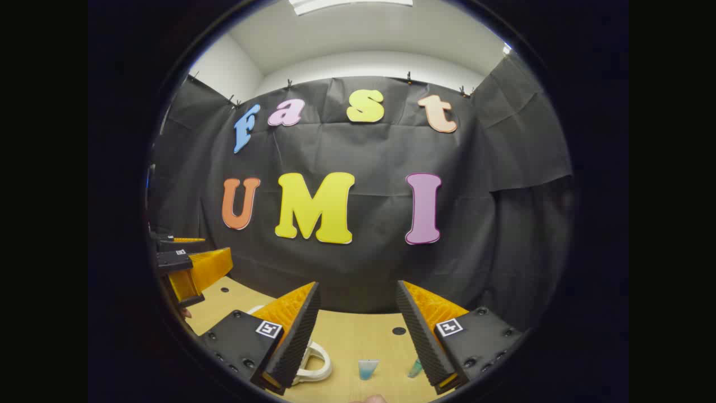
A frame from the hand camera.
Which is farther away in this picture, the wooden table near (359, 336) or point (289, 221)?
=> Point (289, 221)
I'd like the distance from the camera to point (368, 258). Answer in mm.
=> 690 millimetres
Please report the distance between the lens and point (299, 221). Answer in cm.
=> 75.4 centimetres
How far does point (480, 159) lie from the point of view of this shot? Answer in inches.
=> 32.6 inches
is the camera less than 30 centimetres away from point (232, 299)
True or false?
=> False
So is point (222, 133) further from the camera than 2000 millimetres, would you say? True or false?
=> False
